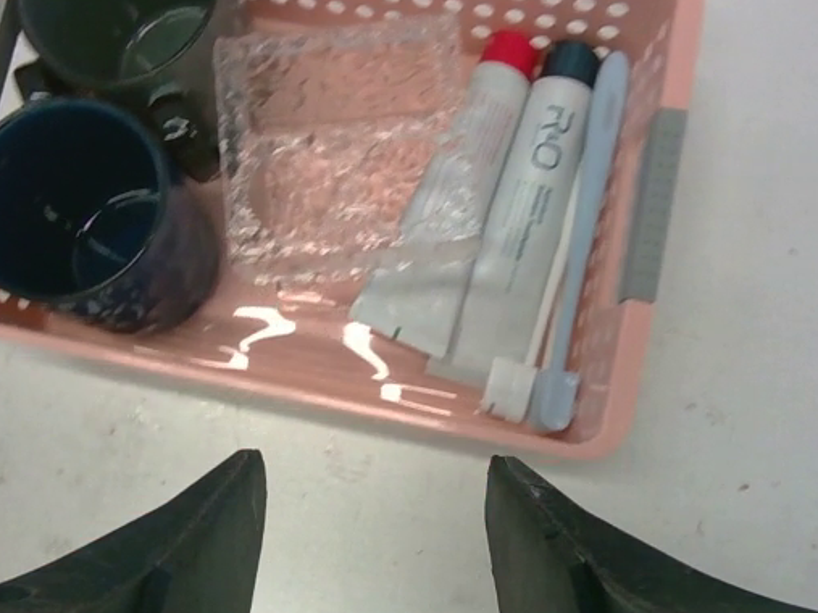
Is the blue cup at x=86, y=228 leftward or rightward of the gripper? From what I can see, left.
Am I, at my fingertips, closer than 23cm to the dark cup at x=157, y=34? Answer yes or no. no
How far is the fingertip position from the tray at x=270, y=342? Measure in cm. 21.7cm away.
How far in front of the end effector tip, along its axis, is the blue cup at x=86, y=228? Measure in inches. Around 8.1in forward.
